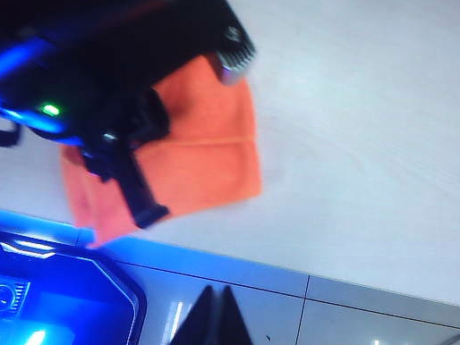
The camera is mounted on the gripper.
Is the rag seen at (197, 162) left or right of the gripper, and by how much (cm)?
Left 4.3 centimetres.
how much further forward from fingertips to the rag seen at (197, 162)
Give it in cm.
~20.9 centimetres.
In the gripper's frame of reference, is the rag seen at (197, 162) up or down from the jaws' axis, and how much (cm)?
Down 11.3 centimetres.
